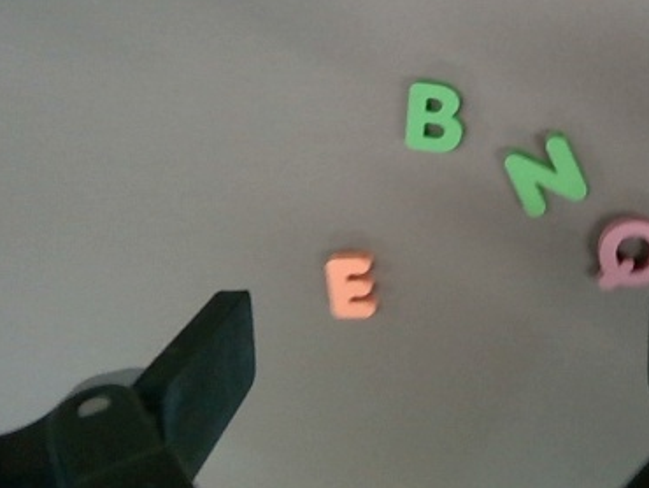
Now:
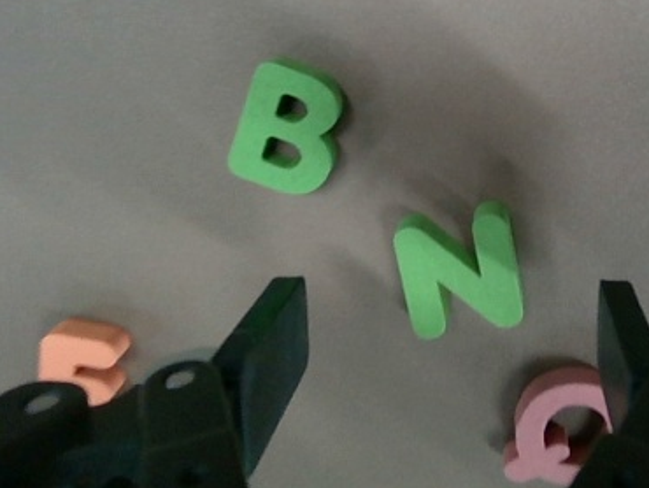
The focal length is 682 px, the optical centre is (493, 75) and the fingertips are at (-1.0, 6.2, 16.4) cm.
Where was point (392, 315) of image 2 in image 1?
[512, 208]
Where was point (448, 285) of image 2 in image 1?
[540, 183]
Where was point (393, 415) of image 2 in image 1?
[528, 268]
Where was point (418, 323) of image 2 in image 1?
[528, 209]
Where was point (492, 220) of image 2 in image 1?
[556, 141]
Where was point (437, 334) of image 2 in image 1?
[541, 213]
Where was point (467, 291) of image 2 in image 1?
[552, 184]
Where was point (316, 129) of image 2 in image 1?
[449, 113]
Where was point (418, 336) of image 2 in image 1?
[530, 217]
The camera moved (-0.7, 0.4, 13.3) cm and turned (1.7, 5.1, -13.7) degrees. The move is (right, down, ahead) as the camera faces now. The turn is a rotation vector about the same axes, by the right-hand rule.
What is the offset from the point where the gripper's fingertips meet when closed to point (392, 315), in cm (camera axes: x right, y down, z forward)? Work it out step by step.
Match in image 1: (512, 208)
Lens distortion: small
Without the rotation = (512, 208) rotated by (-1.7, -5.1, 13.7) degrees = (417, 223)
Shift in y = 223 - 315 = -92 px
Pixels from centre = 223 - 75 = 148 px
Depth = (focal length * move down - pixels from centre * move ahead) / shift = (682 * 0.4 - 148 * 13.3) / (-92) = (272.8 - 1968.4) / (-92) = -1695.6 / (-92) = 18.4 cm
Right of the camera = (x - centre x) * depth / focal length = (392 - 493) * 18.4 / 682 = -2.7 cm
Down from the camera = (y - centre y) * depth / focal length = (315 - 75) * 18.4 / 682 = 6.5 cm
Offset = (right, down, depth) - fingertips = (-2.7, 6.5, 18.4) - (-1.0, 6.2, 16.4) = (-1.7, 0.3, 2.0) cm
Between the fingers? no
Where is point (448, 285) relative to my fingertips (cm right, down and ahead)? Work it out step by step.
Match in image 1: (540, 183)
Lens distortion: small
Without the rotation = (540, 183) rotated by (-1.7, -5.1, 13.7) degrees = (450, 204)
Shift in y = 204 - 285 = -81 px
Pixels from centre = 204 - 75 = 129 px
Depth = (focal length * move down - pixels from centre * move ahead) / shift = (682 * 0.4 - 129 * 13.3) / (-81) = (272.8 - 1715.7) / (-81) = -1442.9 / (-81) = 17.8 cm
Right of the camera = (x - centre x) * depth / focal length = (448 - 493) * 17.8 / 682 = -1.2 cm
Down from the camera = (y - centre y) * depth / focal length = (285 - 75) * 17.8 / 682 = 5.5 cm
Offset = (right, down, depth) - fingertips = (-1.2, 5.5, 17.8) - (-1.0, 6.2, 16.4) = (-0.2, -0.7, 1.4) cm
Between the fingers? no
